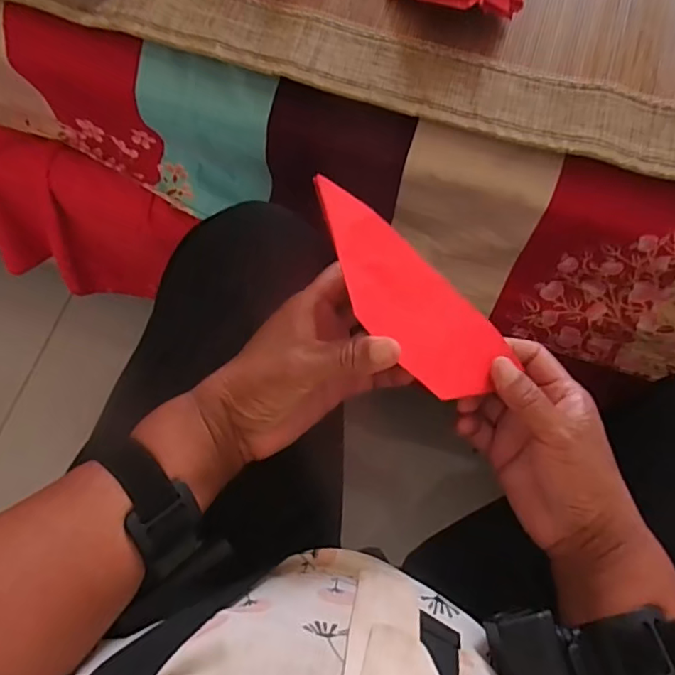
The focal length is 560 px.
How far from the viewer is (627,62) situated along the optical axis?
1.337 feet

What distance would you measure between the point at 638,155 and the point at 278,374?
29.0 cm

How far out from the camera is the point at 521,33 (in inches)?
16.35

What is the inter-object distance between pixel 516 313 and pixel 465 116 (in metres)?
0.17

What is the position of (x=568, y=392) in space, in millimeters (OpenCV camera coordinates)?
(142, 34, 344)

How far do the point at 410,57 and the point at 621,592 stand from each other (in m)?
0.37

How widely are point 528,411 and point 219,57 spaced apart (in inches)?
12.93

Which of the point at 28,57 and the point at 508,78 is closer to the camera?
the point at 508,78

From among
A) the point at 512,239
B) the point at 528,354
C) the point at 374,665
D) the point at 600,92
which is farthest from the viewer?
the point at 512,239

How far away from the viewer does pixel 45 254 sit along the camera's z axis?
0.61 m

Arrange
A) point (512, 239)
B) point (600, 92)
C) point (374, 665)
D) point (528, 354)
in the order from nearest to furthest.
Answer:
point (374, 665), point (528, 354), point (600, 92), point (512, 239)

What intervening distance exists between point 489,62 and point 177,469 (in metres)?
0.35

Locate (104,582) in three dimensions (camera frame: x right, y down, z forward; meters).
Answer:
(-0.112, 0.117, 0.266)

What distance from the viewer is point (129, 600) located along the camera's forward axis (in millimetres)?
287

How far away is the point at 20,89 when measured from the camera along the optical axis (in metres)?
0.50

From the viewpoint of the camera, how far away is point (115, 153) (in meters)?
0.54

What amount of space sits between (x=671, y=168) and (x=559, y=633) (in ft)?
0.99

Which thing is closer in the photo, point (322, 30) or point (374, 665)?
point (374, 665)

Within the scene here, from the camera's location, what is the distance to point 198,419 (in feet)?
1.01

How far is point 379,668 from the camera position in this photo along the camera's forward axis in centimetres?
23.5

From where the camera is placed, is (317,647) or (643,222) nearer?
(317,647)

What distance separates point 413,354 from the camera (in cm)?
30.8

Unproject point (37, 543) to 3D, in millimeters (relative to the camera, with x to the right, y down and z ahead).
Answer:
(-139, 95, 258)
